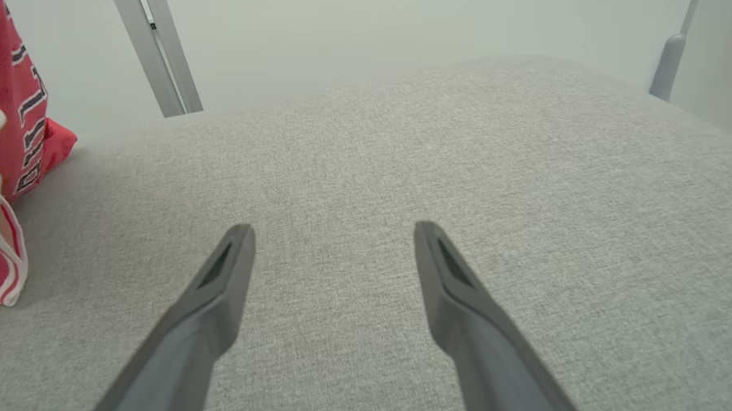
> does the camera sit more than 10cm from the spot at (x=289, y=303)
Yes
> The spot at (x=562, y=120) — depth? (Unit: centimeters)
About 34.4cm.
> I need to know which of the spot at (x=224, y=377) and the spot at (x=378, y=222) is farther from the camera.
The spot at (x=378, y=222) lies farther out.
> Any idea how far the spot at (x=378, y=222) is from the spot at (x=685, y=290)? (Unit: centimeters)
Roughly 15.7cm in a straight line.
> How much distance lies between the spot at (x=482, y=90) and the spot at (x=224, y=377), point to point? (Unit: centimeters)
I get 34.2cm.
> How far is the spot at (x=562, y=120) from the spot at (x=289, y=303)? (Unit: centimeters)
Looks like 27.0cm.
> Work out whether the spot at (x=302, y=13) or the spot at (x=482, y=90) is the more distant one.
I think the spot at (x=302, y=13).
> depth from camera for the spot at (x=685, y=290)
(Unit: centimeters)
Its depth is about 21.0cm.
